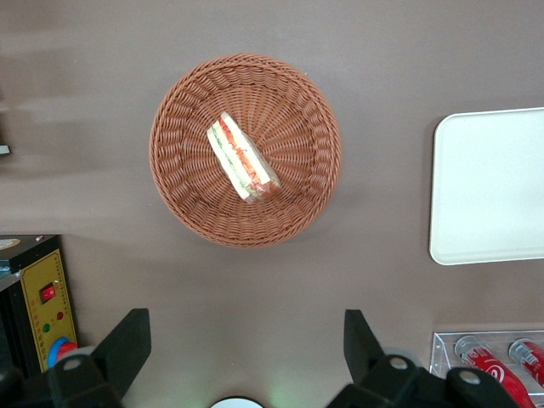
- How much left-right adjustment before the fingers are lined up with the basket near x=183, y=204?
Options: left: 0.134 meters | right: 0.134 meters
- left: 0.134 meters
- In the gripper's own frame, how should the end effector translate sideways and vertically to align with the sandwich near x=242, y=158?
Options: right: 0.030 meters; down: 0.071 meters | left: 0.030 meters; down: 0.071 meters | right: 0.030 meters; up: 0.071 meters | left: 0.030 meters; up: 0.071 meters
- left: 0.030 meters; up: 0.071 meters
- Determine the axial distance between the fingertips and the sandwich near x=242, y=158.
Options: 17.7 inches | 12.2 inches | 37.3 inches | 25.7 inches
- 12.2 inches
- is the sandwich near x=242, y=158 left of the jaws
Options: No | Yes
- Yes
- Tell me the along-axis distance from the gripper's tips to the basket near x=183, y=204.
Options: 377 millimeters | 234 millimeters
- 377 millimeters
